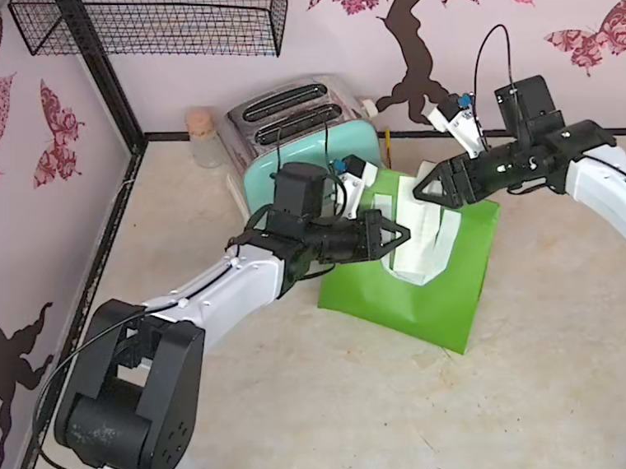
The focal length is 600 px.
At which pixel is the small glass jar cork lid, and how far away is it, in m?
(203, 122), 1.105 m
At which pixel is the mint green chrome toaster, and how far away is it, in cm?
(319, 119), 100.4 cm
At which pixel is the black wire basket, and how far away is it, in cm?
(66, 6), 97.8 cm
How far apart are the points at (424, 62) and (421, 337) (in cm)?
54.0
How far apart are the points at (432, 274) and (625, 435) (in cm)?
36.0
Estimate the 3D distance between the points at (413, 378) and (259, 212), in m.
0.367
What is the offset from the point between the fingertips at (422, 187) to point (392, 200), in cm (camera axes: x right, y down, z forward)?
-4.3, 1.9, 0.0
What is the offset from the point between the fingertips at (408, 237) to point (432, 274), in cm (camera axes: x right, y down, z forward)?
3.3, 5.2, -1.3
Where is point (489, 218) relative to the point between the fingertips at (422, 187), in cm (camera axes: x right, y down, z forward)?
9.3, 4.4, -3.7
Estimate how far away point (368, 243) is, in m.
0.781
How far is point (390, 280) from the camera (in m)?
0.876
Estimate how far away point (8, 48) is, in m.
0.849
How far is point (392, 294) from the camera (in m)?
0.880
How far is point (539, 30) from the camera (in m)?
1.106
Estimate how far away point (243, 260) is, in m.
0.636
